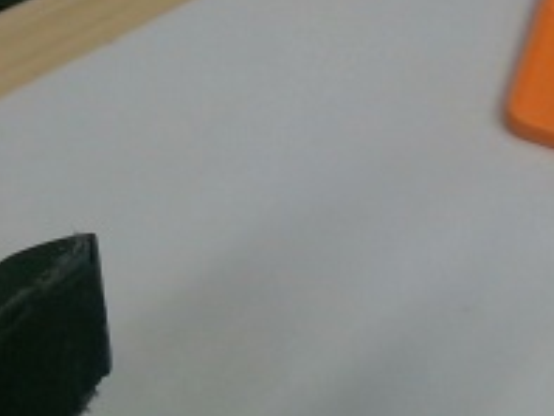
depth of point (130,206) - 11.3 inches
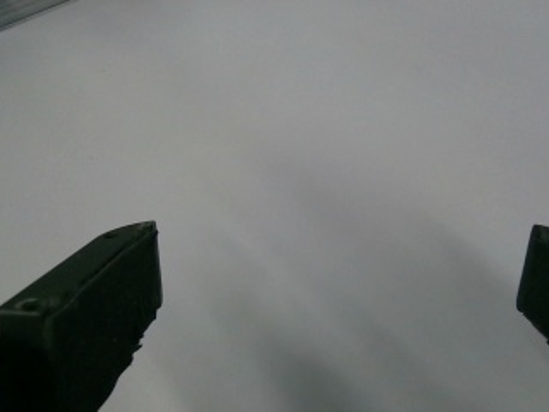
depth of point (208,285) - 6.0 inches
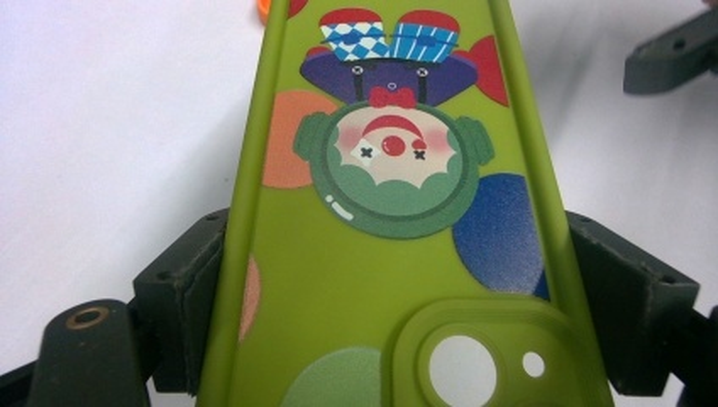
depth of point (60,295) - 6.2 inches
